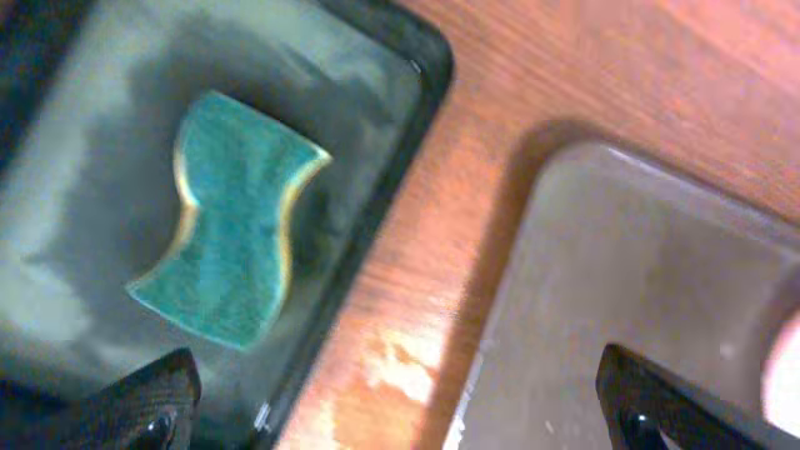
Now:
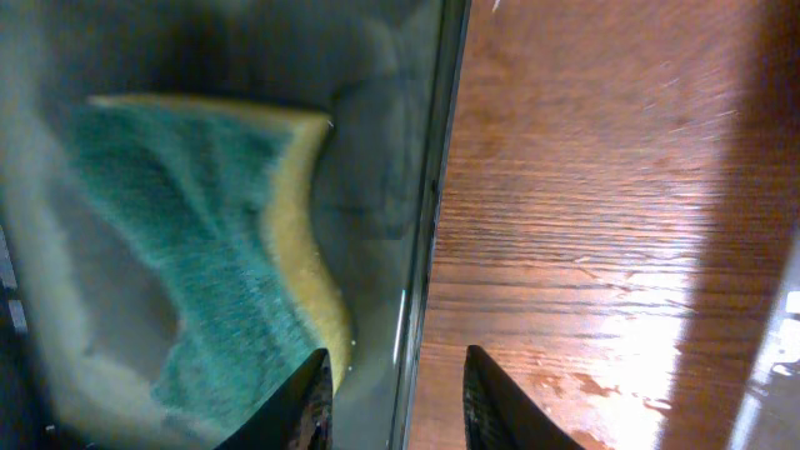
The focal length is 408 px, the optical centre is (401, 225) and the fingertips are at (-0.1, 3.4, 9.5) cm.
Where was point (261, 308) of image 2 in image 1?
[254, 246]
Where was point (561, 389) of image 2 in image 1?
[385, 354]
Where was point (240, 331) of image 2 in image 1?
[234, 257]
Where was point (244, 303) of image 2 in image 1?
[245, 239]
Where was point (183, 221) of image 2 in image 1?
[236, 177]
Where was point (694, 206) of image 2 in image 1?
[470, 257]
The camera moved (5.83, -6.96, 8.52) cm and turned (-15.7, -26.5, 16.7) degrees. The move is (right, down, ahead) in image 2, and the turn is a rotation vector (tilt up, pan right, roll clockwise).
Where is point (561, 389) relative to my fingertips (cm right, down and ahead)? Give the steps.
In image 1: (385, 354)
Lens distortion: small
With the camera's turn undone = (385, 354) rotated by (15.7, 26.5, -16.7) degrees = (604, 215)
Disparity in y = 215 - 389 = -174 px
Pixels from centre = 215 - 225 = -10 px
Depth = (focal length * move down - pixels from centre * move ahead) / disparity = (408 * (-6.96) - (-10) * 8.52) / (-174) = (-2839.68 - (-85.2)) / (-174) = -2754.48 / (-174) = 15.8 cm
Right of the camera = (x - centre x) * depth / focal length = (561 - 401) * 15.8 / 408 = 6.2 cm
Down from the camera = (y - centre y) * depth / focal length = (389 - 225) * 15.8 / 408 = 6.4 cm
Offset = (right, down, depth) - fingertips = (6.2, 6.4, 15.8) - (-0.1, 3.4, 9.5) = (6.3, 3.0, 6.3) cm
Would closing now pinch that exact spot? no
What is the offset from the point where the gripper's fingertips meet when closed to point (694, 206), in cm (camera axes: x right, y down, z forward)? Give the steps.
In image 1: (470, 257)
Lens distortion: small
With the camera's turn undone = (470, 257) rotated by (15.7, 26.5, -16.7) degrees = (692, 78)
Disparity in y = 78 - 206 = -128 px
Pixels from centre = 78 - 225 = -147 px
Depth = (focal length * move down - pixels from centre * move ahead) / disparity = (408 * (-6.96) - (-147) * 8.52) / (-128) = (-2839.68 - (-1252.44)) / (-128) = -1587.24 / (-128) = 12.4 cm
Right of the camera = (x - centre x) * depth / focal length = (694 - 401) * 12.4 / 408 = 8.9 cm
Down from the camera = (y - centre y) * depth / focal length = (206 - 225) * 12.4 / 408 = -0.6 cm
Offset = (right, down, depth) - fingertips = (8.9, -0.6, 12.4) - (-0.1, 3.4, 9.5) = (9.0, -4.0, 2.9) cm
Would closing now pinch that exact spot? no
